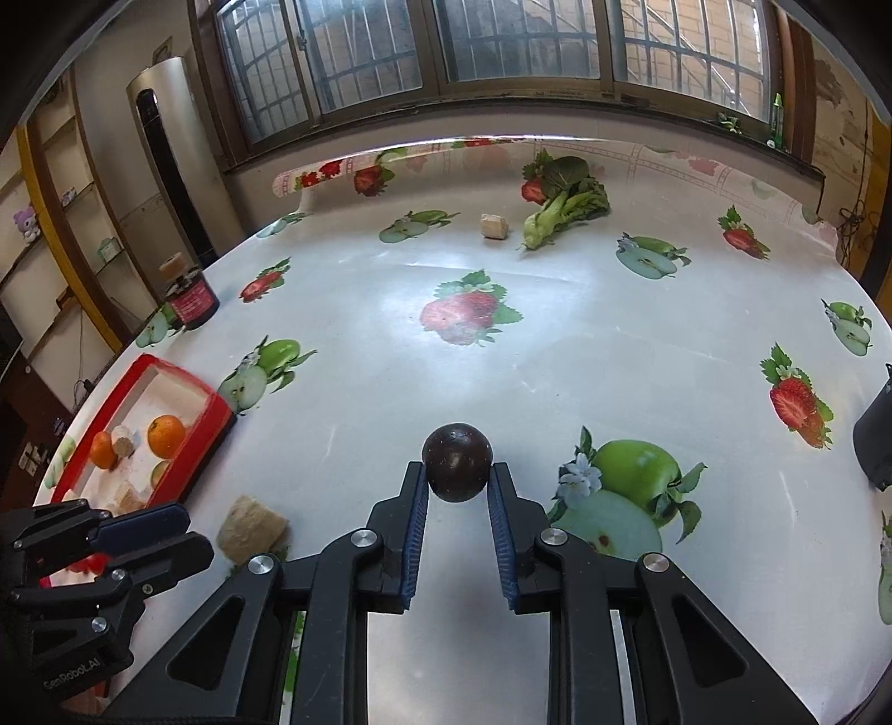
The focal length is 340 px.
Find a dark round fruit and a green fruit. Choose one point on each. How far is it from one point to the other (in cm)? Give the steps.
Dark round fruit: at (456, 454), depth ≈ 11.4 cm
Green fruit: at (636, 469), depth ≈ 15.2 cm
Difference across the image ≈ 9.3 cm
Depth difference = 15.2 − 11.4 = 3.8 cm
Total distance = √(difference across the image² + depth difference²) = √(9.3² + 3.8²) = 10.0 cm
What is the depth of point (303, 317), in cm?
28.2
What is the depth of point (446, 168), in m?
0.406
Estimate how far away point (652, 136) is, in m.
0.707
